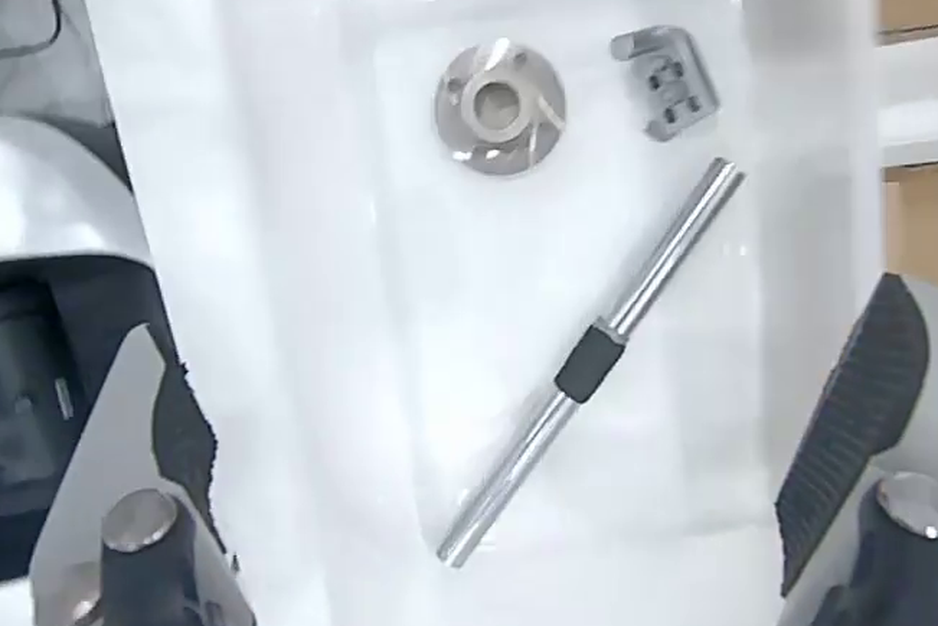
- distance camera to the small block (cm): 29.9
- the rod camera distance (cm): 31.4
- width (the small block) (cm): 3.0
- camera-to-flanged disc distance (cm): 30.4
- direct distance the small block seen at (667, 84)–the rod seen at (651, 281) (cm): 8.8
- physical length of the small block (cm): 4.7
